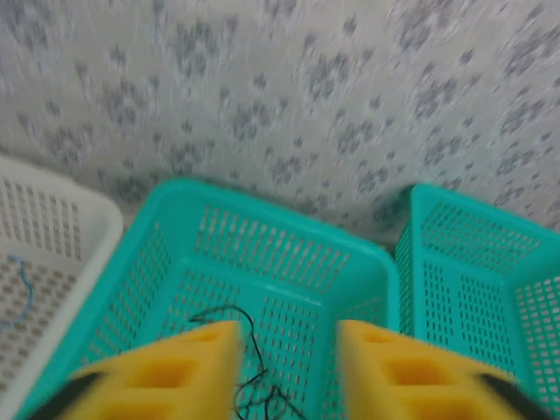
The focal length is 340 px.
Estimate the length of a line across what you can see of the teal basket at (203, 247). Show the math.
Real span ≈ 27.2 cm
Opposite edges: (90, 296), (397, 302)
Apparent span = √((397 − 90)² + (302 − 296)²) = 307 px
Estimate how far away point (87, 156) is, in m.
0.354
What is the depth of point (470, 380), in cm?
6.1
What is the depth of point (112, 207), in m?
0.309
